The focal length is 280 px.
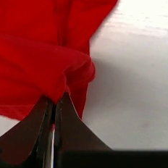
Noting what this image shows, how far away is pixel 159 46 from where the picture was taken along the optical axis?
30.0cm

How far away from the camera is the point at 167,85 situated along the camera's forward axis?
30.7cm

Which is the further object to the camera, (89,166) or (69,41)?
(69,41)

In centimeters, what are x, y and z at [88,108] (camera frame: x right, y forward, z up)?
(0.5, 32.6, -2.7)

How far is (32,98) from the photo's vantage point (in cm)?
16.7

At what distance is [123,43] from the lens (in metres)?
0.306

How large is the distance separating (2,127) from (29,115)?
260mm

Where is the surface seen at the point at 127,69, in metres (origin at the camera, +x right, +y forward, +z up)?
(0.047, 0.310, 0.016)

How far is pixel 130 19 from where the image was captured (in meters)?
0.300

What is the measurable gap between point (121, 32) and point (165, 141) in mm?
128

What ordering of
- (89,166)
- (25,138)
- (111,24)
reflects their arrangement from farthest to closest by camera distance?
(111,24)
(25,138)
(89,166)

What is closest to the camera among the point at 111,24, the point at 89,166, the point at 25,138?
the point at 89,166

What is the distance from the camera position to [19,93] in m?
0.171

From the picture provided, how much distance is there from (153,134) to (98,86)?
80mm

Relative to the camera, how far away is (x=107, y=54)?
0.311 meters

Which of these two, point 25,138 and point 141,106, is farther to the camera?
point 141,106

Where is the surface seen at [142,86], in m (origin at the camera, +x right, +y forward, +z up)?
(0.063, 0.311, -0.002)

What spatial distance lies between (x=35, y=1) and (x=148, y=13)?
12.2 centimetres

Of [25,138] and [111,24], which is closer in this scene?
[25,138]

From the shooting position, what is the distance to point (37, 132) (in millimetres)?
90

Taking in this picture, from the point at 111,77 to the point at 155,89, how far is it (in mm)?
49

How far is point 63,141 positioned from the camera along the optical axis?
84 millimetres

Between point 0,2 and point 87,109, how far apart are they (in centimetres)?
15.8
